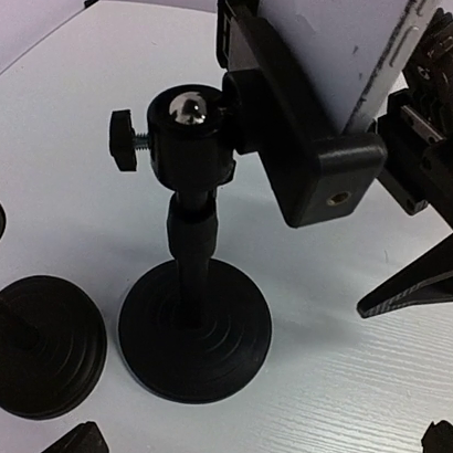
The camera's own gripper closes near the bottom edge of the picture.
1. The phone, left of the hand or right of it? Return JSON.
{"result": "right"}
